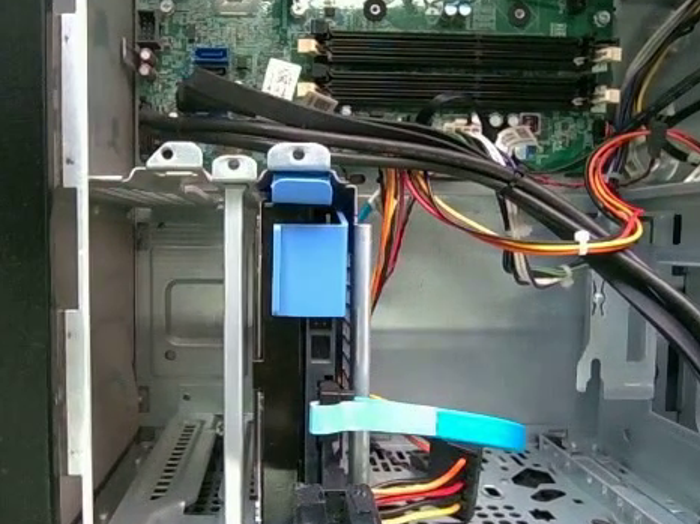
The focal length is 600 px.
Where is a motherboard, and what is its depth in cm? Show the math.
Position in the image: (355, 11)
Opposite edges: (139, 5), (595, 45)
Span in the image = sqrt((595 - 139)**2 + (45 - 5)**2) = 458 px
Physical span ~ 23.0 cm
Distance from the camera = focal length * physical span / span in the image = 600 * 23.0 / 458 = 30.1 cm
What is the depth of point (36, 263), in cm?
14.8
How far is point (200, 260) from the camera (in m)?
0.320
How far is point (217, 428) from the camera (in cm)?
30.0
